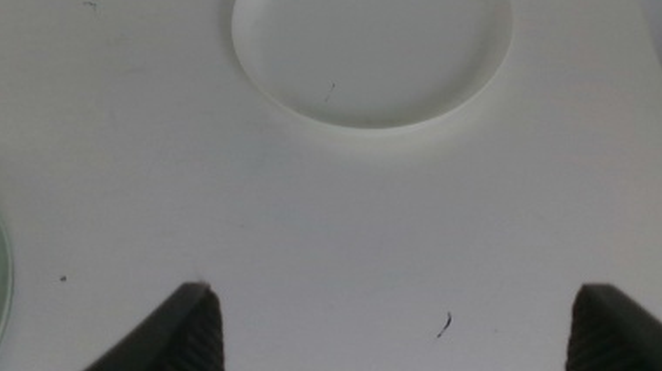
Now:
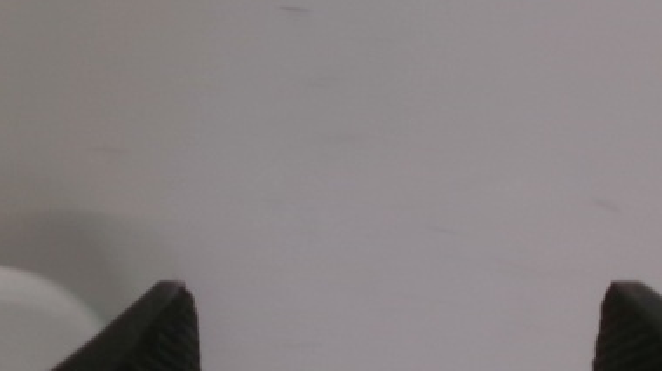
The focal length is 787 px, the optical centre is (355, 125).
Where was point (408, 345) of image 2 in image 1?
[209, 182]
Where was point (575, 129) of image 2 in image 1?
[311, 49]
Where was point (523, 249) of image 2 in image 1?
[283, 117]
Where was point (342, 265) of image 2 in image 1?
[160, 143]
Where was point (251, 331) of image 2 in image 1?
[93, 191]
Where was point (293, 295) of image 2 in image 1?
[124, 165]
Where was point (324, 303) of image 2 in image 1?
[148, 167]
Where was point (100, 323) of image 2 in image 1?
out of view
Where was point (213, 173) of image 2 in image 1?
[59, 99]
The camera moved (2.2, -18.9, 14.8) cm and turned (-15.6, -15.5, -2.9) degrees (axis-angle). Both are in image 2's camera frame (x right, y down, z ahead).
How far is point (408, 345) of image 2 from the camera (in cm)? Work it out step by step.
Same point in image 1: (209, 182)
Lens distortion: small
Without the rotation = (209, 182) rotated by (15.6, 15.5, 2.9) degrees = (427, -37)
Parallax in y = -37 - 345 = -382 px
Pixels from centre = -37 - 125 = -162 px
Depth = (focal length * move down - pixels from centre * move ahead) / parallax = (787 * (-18.9) - (-162) * 14.8) / (-382) = (-14874.3 - (-2397.6)) / (-382) = -12476.7 / (-382) = 32.7 cm
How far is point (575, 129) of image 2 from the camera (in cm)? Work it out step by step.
Same point in image 1: (311, 49)
Lens distortion: small
Without the rotation = (311, 49) rotated by (15.6, 15.5, 2.9) degrees = (542, -181)
Parallax in y = -181 - 129 = -310 px
Pixels from centre = -181 - 125 = -306 px
Depth = (focal length * move down - pixels from centre * move ahead) / parallax = (787 * (-18.9) - (-306) * 14.8) / (-310) = (-14874.3 - (-4528.8)) / (-310) = -10345.5 / (-310) = 33.4 cm
